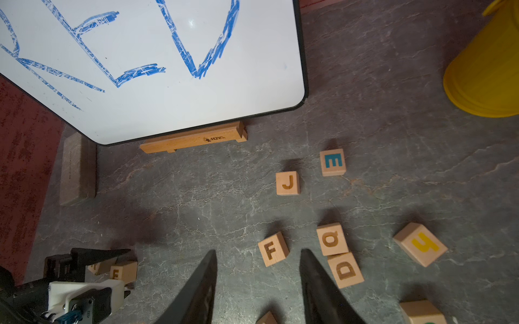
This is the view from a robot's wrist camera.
in the photo, does the whiteboard near (x=168, y=106) have to go down or up to get to the lettered cube near (x=332, y=239)?
Down.

in this photo, which way does the lettered cube near (x=332, y=239) have to slide to end up at the whiteboard near (x=168, y=106): right or left?
Left.

From this view, does the lettered cube near (x=332, y=239) appear wider than 1 cm?
Yes.

